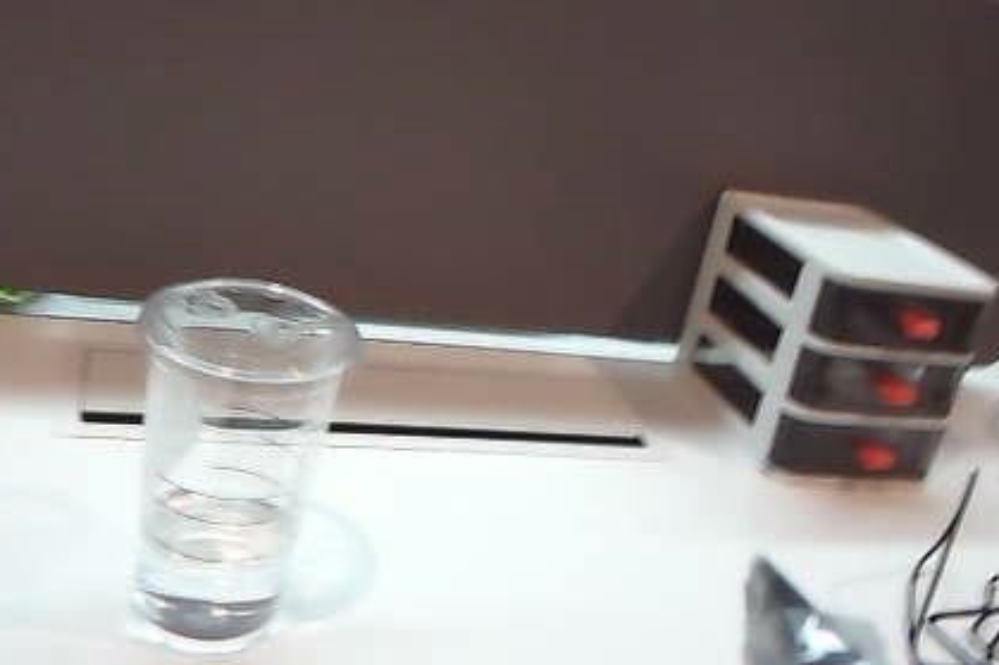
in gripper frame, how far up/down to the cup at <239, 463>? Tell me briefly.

It's 24.0 centimeters down.

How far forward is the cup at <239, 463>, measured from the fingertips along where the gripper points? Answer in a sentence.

The forward offset of the cup at <239, 463> from the gripper's fingertips along the gripper's pointing direction is 26.6 centimeters.

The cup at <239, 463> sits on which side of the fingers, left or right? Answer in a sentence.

Horizontally, the cup at <239, 463> is offset from the gripper to the left.

